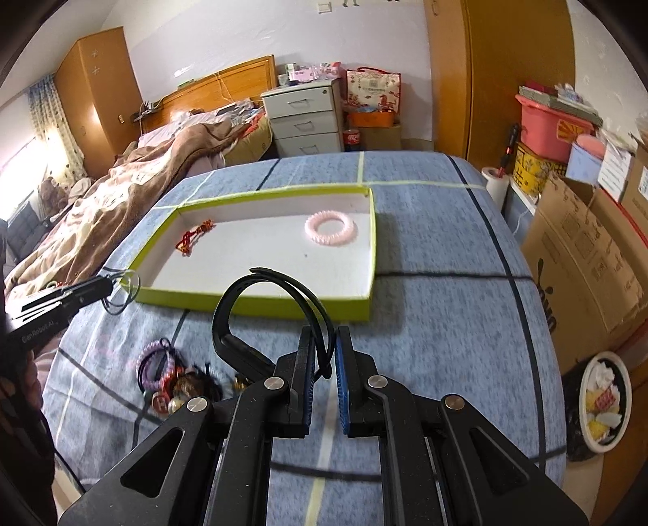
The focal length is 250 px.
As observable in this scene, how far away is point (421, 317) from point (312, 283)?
9.7 centimetres

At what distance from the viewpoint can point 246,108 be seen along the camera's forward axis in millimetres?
1318

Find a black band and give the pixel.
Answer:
(259, 308)

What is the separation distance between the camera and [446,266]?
0.678ft

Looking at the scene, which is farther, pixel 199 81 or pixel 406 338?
pixel 199 81

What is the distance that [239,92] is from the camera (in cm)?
137.6

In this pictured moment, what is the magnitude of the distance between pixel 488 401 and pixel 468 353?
0.040m

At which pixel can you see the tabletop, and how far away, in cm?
(438, 324), 17.2 cm

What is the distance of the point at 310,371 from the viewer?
0.274 ft

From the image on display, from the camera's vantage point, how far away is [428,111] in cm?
135.1

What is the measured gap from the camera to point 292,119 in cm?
118.9

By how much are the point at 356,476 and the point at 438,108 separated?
1.623 meters

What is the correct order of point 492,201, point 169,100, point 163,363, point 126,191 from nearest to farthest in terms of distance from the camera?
point 163,363
point 492,201
point 126,191
point 169,100

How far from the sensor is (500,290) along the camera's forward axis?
17.8 centimetres

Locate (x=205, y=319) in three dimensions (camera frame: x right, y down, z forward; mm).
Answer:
(-106, 44, 208)

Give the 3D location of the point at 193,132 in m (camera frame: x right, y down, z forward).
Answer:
(-0.574, -0.623, 0.879)

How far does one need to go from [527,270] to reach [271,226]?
0.286 meters

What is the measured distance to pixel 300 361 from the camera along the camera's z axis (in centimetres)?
8.8

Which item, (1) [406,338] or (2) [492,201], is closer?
(1) [406,338]
